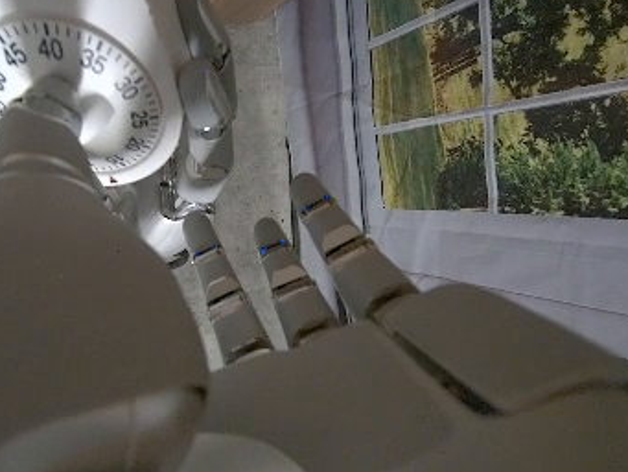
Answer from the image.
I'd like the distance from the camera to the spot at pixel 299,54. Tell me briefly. 88.2 cm or so.
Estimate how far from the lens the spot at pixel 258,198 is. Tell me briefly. I'd estimate 103.3 cm.
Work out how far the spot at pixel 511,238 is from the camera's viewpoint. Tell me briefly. That's 62.3 cm.
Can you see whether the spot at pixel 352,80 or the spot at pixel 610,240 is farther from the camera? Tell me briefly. The farther one is the spot at pixel 352,80.
